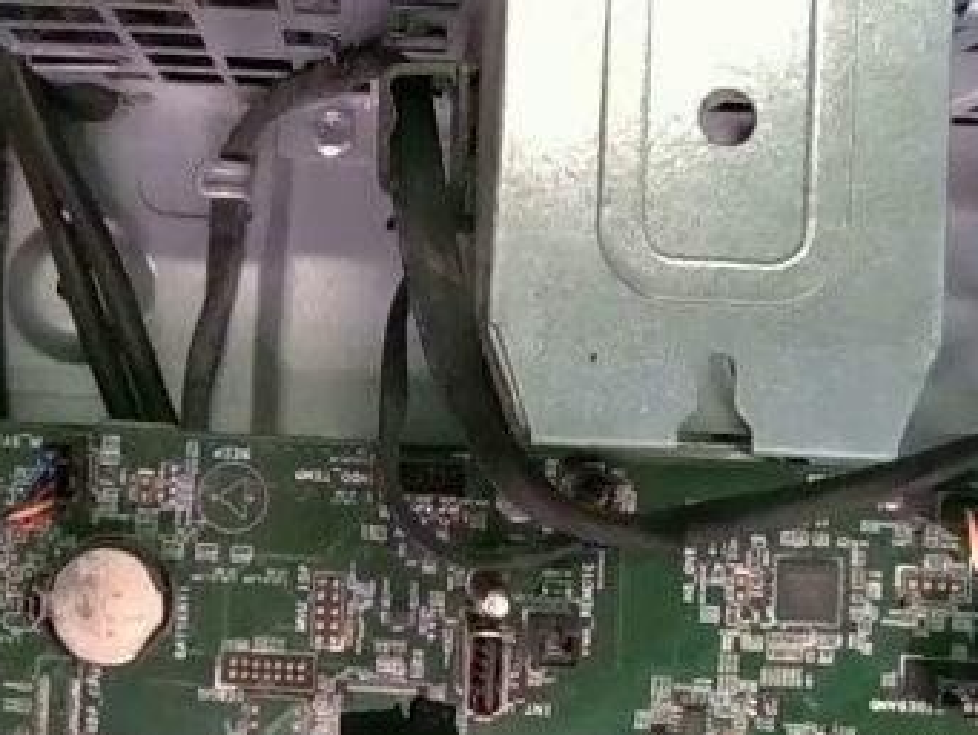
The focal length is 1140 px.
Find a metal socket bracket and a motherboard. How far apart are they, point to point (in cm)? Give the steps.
Metal socket bracket: pixel (715, 107), depth ≈ 12.1 cm
Motherboard: pixel (821, 701), depth ≈ 19.9 cm
Difference in the image plane ≈ 10.3 cm
Depth difference = 19.9 - 12.1 = 7.8 cm
Straight-line distance = √(difference in the image plane² + depth difference²) = √(10.3² + 7.8²) = 12.9 cm
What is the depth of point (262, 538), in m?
0.201
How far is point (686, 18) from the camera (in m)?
0.121
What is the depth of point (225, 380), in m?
0.217
